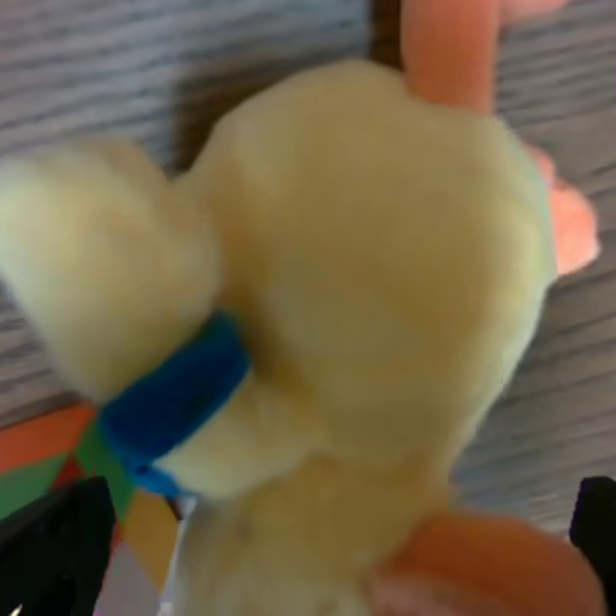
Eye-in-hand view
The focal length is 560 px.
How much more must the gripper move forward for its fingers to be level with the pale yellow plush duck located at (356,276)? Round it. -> 2 centimetres.
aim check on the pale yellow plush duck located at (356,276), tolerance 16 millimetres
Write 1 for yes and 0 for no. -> 0
